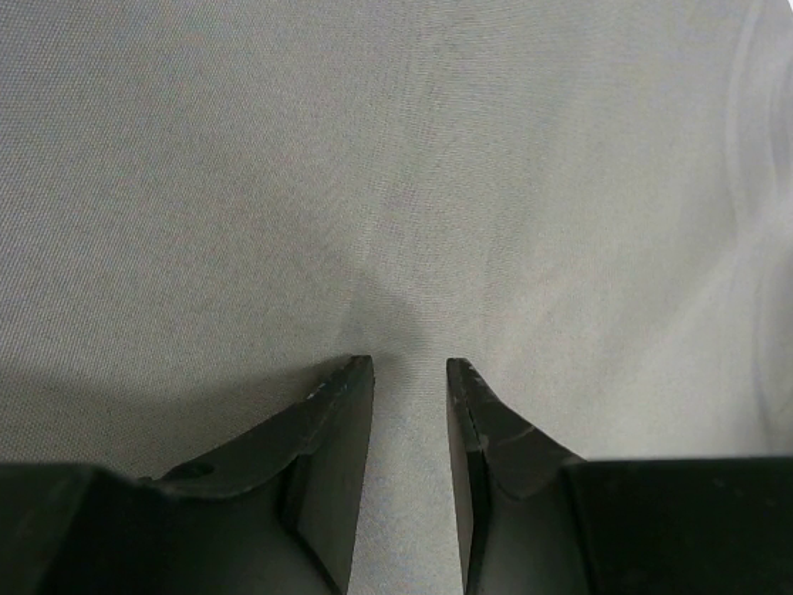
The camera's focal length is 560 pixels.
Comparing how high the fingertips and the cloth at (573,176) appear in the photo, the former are lower.
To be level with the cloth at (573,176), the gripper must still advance 8 centimetres.
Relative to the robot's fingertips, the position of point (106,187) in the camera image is higher.
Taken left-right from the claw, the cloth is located 5 centimetres right.
